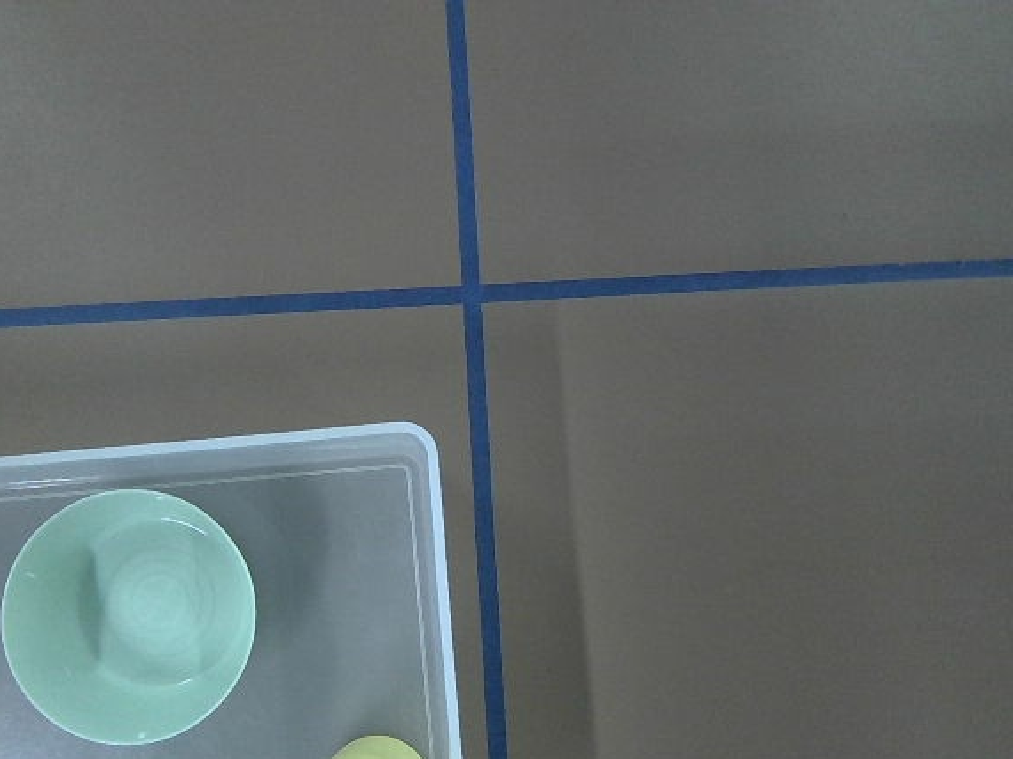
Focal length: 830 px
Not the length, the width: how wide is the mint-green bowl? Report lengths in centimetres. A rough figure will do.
Around 12 centimeters across.
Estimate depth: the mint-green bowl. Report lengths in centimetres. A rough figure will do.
Roughly 43 centimeters.
